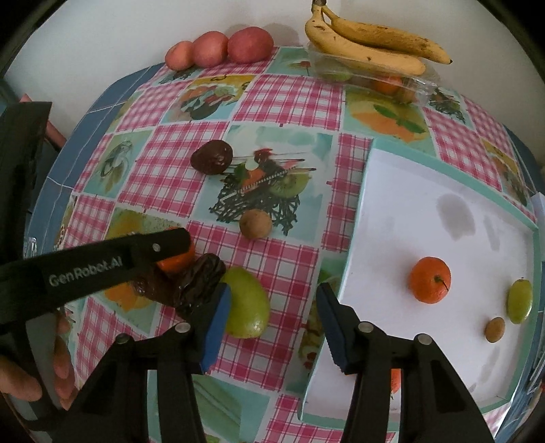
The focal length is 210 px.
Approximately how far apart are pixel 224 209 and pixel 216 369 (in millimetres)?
143

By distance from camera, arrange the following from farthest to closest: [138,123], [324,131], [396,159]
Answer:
1. [138,123]
2. [324,131]
3. [396,159]

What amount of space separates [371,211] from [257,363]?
0.158 metres

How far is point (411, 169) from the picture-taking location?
16.3cm

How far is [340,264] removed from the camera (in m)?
0.159

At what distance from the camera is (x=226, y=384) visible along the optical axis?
140 mm

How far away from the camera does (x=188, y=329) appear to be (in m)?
0.074

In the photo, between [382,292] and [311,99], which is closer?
[382,292]

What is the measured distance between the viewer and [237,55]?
0.251 m

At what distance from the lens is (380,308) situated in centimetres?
14.1

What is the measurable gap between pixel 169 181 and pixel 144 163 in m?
0.063

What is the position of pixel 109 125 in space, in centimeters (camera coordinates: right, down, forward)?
(-33.0, -22.1, 28.6)

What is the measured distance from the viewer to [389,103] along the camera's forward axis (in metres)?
0.204

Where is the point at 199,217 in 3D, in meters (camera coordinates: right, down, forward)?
(-0.068, -0.016, 0.189)

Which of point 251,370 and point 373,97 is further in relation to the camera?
point 373,97

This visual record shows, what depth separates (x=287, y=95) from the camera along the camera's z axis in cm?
22.2

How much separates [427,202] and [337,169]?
0.096 meters
